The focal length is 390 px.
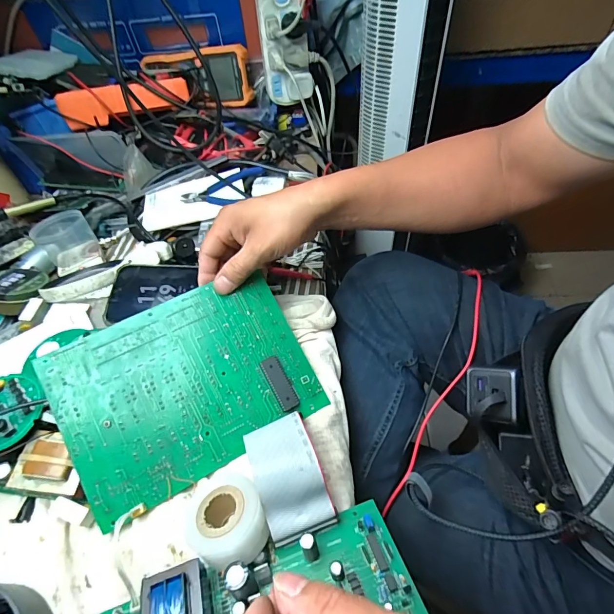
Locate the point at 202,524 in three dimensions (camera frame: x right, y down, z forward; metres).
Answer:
(-0.077, 0.160, 0.283)

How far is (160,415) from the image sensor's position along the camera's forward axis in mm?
342

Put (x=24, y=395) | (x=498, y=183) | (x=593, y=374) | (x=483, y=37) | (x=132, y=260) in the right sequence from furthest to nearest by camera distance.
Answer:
1. (x=483, y=37)
2. (x=132, y=260)
3. (x=498, y=183)
4. (x=24, y=395)
5. (x=593, y=374)

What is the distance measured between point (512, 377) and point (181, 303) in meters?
0.317

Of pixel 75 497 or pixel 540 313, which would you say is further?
pixel 540 313

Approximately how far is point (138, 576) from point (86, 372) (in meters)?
0.170

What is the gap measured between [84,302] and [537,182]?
487 millimetres

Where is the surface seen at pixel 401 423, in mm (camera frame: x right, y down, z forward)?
(108, 134, 443)

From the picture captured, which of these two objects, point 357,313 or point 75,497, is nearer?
point 75,497

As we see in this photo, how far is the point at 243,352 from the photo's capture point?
37.4cm

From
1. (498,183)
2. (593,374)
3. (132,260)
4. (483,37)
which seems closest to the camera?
(593,374)

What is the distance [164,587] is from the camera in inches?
10.26

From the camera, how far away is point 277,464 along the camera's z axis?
298 millimetres

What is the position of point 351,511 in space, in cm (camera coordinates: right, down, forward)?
(3.6, 16.9, 31.8)

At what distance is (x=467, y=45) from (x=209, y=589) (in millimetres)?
870

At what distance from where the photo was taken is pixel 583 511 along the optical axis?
0.265 metres

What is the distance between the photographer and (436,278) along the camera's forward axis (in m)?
0.474

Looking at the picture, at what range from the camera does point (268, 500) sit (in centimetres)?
29.3

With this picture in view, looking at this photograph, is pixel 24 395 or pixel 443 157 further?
pixel 443 157

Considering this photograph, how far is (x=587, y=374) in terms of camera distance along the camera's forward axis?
0.311 metres

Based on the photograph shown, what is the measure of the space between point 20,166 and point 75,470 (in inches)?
20.11

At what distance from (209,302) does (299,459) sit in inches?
6.77

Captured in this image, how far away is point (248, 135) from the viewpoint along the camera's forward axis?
2.116ft
